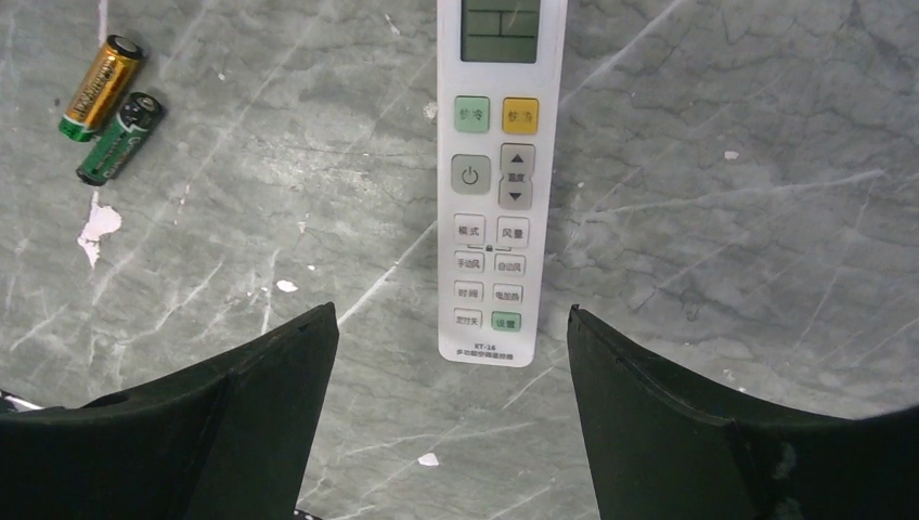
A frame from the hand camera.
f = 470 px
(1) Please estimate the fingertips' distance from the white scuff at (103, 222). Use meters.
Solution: The fingertips are 0.156 m from the white scuff at (103, 222).
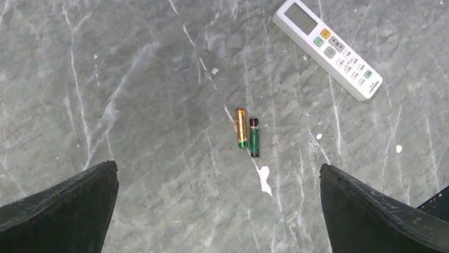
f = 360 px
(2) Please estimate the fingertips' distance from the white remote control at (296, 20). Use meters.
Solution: The fingertips are 0.307 m from the white remote control at (296, 20).
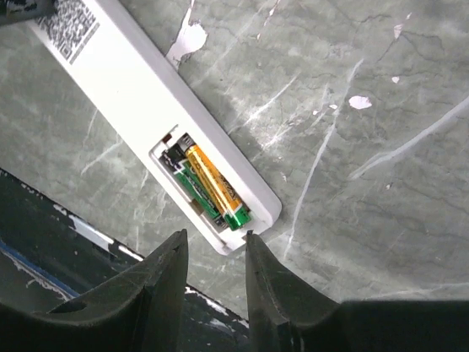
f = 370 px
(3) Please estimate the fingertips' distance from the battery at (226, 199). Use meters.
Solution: The fingertips are 0.024 m from the battery at (226, 199).
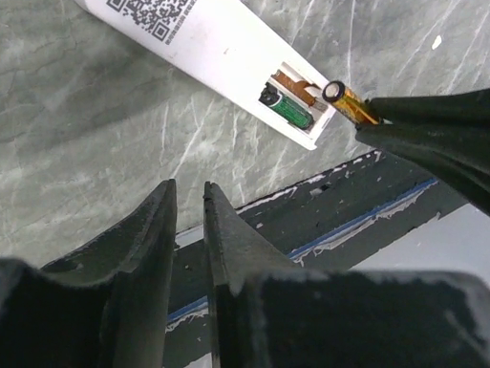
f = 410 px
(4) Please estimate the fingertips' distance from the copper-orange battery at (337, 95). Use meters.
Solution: The fingertips are 0.073 m from the copper-orange battery at (337, 95).
